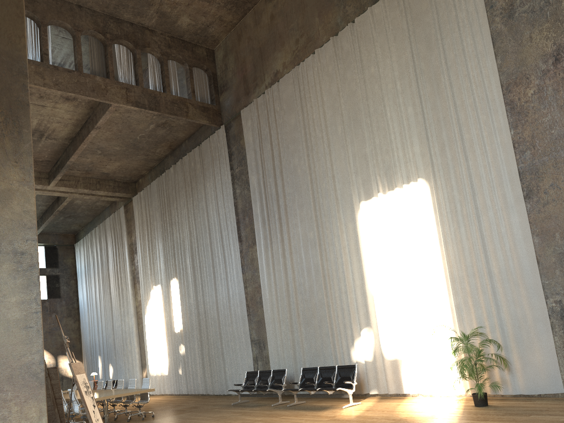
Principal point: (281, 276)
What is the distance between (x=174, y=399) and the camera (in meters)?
17.4

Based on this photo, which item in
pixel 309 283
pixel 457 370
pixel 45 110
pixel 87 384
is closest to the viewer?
pixel 87 384

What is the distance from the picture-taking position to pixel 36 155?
1767 centimetres

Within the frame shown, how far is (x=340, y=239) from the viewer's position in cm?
1165

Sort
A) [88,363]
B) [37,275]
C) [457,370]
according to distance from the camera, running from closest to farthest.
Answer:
[37,275]
[457,370]
[88,363]

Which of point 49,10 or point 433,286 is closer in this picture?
point 433,286

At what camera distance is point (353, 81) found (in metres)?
11.3

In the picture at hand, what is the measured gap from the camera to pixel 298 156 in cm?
1287

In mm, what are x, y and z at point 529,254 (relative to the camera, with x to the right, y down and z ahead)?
(4237, -381, 8302)

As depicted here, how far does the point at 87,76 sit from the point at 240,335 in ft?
28.1

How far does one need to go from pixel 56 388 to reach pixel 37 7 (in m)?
11.0

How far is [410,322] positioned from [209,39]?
38.1 feet

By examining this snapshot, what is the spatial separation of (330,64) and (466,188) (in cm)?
505

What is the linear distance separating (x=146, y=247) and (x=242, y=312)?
7.51 meters

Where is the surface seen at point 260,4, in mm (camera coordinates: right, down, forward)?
(-629, -8096, 14363)

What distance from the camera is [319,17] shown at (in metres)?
12.4

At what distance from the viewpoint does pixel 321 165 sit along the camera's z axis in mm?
12210

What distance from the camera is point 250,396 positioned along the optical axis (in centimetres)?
1289

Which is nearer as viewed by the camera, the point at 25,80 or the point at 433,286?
the point at 25,80

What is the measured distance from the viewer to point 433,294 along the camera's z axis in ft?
32.0

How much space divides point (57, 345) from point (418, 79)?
80.3ft

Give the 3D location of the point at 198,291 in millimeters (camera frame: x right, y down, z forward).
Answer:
(-2937, 498, 17039)

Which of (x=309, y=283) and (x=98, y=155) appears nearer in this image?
(x=309, y=283)
